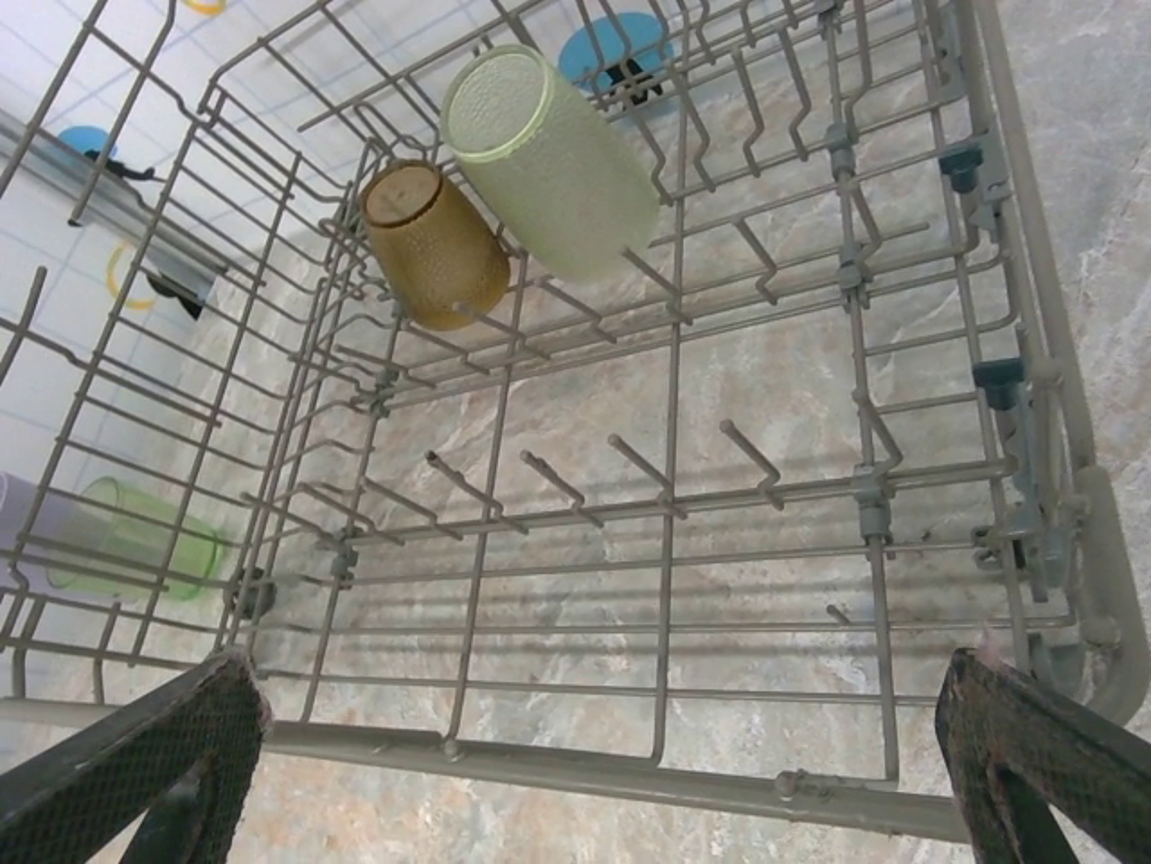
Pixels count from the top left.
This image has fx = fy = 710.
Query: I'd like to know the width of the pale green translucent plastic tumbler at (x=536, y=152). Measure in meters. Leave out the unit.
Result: 0.068
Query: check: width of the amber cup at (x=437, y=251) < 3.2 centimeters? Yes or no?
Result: no
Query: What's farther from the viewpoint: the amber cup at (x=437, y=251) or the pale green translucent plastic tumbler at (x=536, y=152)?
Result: amber cup
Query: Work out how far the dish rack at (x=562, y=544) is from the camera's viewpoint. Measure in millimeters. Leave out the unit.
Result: 388
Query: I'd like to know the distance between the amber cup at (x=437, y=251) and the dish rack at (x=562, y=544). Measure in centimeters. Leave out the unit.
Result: 17.6
